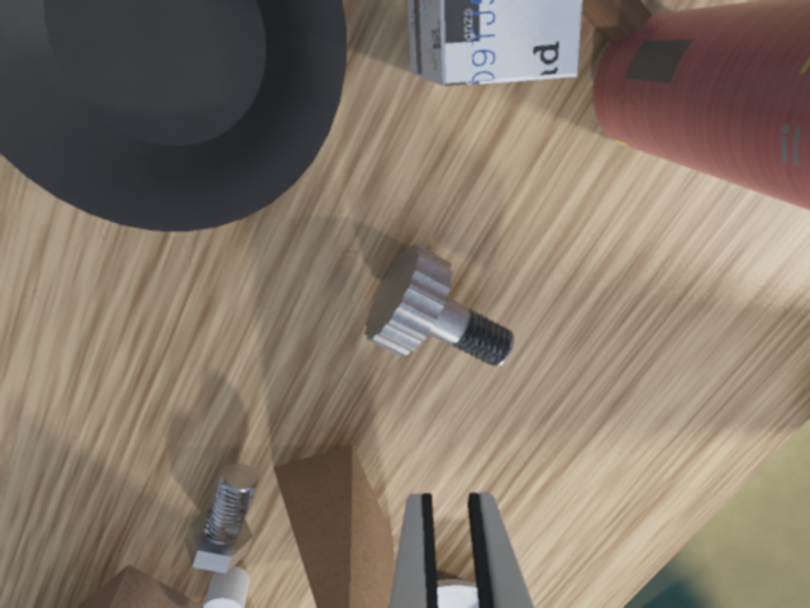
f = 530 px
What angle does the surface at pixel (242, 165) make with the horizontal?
31°.

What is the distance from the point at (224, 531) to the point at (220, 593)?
5.8cm.

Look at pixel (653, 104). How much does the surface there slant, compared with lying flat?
90°.

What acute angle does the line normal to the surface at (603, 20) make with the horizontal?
0°.

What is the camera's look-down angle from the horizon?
64°.

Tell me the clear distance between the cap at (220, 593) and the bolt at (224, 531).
3.1cm.

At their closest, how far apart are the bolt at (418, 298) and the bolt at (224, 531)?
11.0cm.

